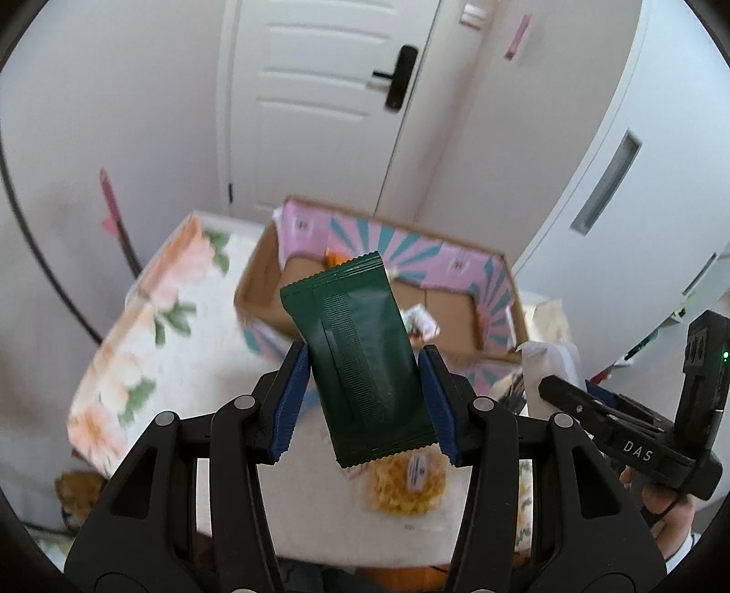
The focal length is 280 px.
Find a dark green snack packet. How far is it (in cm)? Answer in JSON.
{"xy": [360, 365], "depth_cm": 11.3}
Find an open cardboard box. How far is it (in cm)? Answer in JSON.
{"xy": [492, 315], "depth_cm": 35.7}
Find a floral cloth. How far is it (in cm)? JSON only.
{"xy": [183, 328], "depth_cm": 30.0}
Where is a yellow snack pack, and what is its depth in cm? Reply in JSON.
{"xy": [406, 483], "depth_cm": 21.7}
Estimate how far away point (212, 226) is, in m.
0.40
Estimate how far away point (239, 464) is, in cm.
5.1
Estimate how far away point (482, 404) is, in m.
0.07
